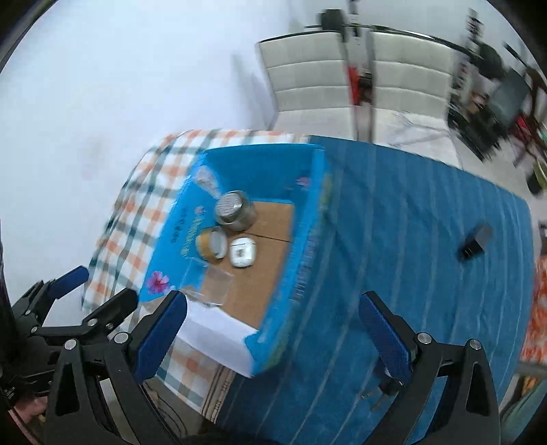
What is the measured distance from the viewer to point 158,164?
573 millimetres

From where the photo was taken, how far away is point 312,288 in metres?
0.338

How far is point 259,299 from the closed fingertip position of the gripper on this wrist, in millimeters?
239

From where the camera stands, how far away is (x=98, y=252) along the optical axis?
1.660 ft

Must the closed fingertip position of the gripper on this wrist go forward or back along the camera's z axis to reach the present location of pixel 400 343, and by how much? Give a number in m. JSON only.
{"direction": "back", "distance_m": 0.066}

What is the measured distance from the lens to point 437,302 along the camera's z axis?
25.5cm

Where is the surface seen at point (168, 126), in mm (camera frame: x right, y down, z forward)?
(-386, -394, 641)

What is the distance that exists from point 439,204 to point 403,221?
0.094 metres

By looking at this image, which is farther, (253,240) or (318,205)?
(253,240)

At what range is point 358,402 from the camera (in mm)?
240

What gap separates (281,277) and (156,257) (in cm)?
22.8

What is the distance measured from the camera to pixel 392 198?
0.342 m

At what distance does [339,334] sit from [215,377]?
247mm

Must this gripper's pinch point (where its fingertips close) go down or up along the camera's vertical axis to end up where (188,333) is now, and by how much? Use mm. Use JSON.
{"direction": "down", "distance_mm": 119}

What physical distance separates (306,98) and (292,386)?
1110 millimetres

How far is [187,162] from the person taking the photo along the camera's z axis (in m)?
0.551

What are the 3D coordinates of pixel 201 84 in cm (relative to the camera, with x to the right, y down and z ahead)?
(-29.8, -62.3, 68.9)

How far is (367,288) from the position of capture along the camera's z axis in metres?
0.309

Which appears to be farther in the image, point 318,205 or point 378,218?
point 378,218

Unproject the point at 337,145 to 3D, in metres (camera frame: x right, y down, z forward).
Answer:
(0.145, -0.190, 0.420)

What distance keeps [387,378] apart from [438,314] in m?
0.133

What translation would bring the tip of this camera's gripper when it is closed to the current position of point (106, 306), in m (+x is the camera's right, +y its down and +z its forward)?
(-0.110, 0.012, -0.030)

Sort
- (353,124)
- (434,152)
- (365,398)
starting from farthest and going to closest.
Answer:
(353,124) → (434,152) → (365,398)

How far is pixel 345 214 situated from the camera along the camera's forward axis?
0.363 meters

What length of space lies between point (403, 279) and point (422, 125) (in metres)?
0.835

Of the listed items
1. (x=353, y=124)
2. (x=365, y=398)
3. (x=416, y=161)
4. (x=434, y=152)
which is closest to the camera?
(x=365, y=398)
